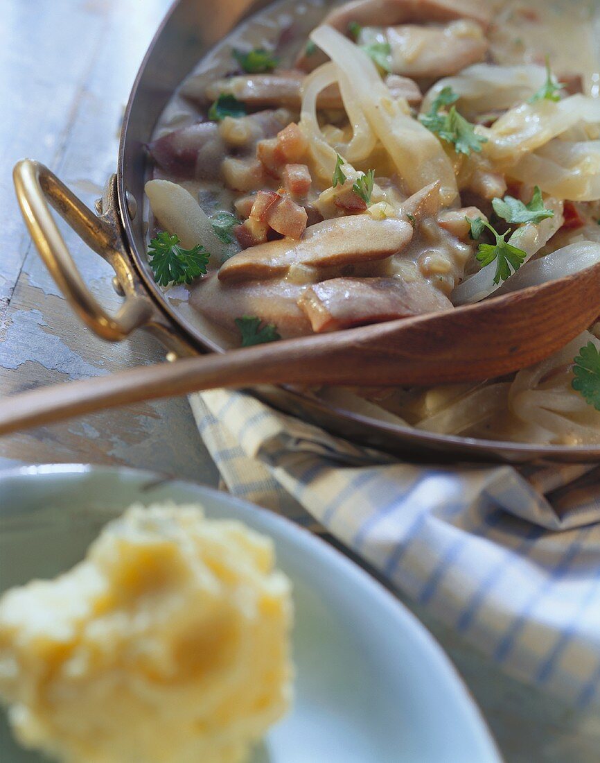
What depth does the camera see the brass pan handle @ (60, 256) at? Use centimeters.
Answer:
About 38.0 centimeters
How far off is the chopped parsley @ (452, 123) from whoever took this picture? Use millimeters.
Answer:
About 470 millimeters
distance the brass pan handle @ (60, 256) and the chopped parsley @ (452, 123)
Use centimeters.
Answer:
About 17.5 centimeters
